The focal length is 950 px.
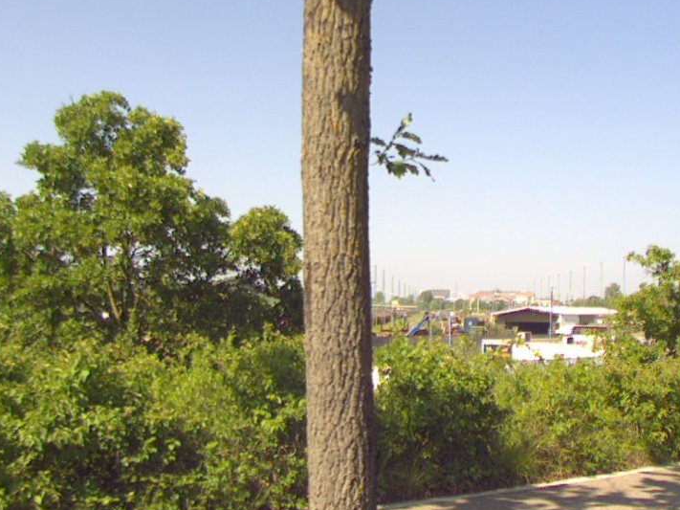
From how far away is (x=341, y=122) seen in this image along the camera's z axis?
138 inches

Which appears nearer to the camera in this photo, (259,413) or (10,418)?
(10,418)

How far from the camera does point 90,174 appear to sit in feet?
41.1

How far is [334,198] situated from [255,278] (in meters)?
12.0

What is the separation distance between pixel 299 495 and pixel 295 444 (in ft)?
1.28

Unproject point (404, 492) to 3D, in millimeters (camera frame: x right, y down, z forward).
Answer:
(545, 1943, 7950)

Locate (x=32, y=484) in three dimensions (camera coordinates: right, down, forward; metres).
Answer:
(-1.94, 1.39, 5.84)

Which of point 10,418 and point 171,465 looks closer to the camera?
point 10,418

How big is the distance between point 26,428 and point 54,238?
6.48 meters

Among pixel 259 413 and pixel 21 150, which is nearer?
pixel 259 413

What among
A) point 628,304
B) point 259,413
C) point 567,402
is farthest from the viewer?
point 628,304

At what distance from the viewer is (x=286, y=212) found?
1529cm

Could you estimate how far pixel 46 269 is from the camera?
1243 centimetres

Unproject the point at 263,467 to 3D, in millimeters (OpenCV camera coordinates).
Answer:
(-570, 1524, 6959)

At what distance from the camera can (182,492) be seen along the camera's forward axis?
6.56 m

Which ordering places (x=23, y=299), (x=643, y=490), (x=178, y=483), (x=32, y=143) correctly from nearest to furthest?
(x=178, y=483), (x=643, y=490), (x=23, y=299), (x=32, y=143)

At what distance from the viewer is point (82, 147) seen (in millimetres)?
14073

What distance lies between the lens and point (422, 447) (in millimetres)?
8401

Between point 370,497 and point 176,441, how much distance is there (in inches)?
75.3

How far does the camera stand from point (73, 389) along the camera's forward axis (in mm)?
6501

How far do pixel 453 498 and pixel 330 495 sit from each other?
3.73 feet

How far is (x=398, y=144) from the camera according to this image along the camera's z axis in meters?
3.46

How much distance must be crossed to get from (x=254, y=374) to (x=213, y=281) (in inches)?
238
